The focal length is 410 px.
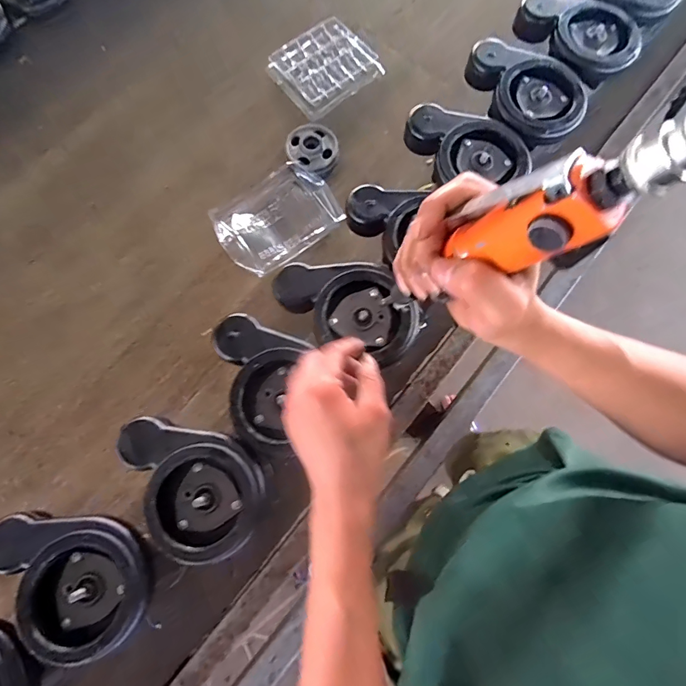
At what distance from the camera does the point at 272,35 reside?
0.792 m

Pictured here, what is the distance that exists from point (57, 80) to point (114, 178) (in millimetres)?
214

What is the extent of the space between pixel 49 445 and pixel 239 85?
0.715m

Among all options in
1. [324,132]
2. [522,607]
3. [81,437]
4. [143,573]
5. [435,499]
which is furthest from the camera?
[324,132]

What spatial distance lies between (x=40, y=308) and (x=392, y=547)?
64.6cm

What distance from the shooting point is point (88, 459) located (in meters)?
0.614

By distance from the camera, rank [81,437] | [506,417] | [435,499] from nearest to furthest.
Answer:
[435,499], [81,437], [506,417]

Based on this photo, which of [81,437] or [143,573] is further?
[81,437]

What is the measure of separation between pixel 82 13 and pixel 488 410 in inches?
52.45

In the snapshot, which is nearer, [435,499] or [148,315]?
[435,499]

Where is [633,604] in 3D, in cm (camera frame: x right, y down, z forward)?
(17.4, 15.6, 24.5)

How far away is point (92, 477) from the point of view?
23.86 inches

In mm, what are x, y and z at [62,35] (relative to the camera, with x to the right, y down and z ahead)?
(-542, -594, 806)

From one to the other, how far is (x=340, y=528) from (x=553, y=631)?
0.152 meters

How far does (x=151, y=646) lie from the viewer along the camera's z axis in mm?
582

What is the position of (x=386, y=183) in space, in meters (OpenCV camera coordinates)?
(0.079, -0.288, 0.743)

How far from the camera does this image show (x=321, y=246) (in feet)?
2.314

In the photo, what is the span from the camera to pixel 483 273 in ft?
0.748

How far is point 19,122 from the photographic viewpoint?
766mm

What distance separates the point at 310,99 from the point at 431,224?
63.1 centimetres

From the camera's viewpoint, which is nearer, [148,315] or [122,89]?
[148,315]

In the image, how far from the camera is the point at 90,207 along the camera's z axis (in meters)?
0.760

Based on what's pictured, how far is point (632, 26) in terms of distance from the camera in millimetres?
554
